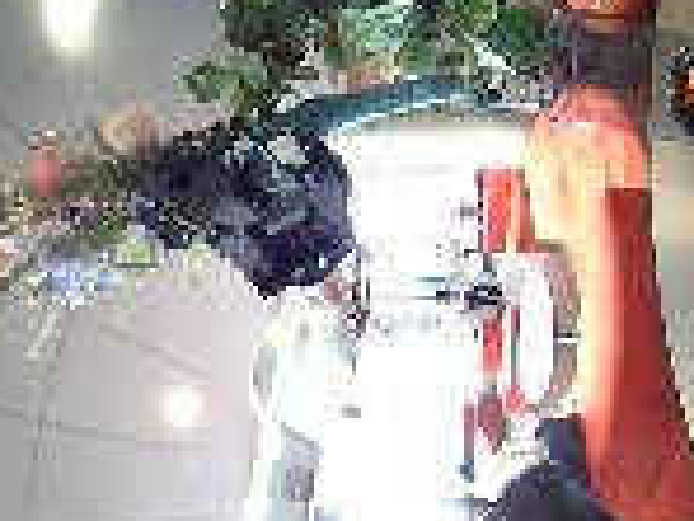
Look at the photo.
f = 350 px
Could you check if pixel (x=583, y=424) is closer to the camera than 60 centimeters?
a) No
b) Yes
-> a)
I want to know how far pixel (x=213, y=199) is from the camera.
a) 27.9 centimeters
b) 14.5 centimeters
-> a)
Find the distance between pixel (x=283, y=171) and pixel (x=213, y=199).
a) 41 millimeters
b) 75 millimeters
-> b)
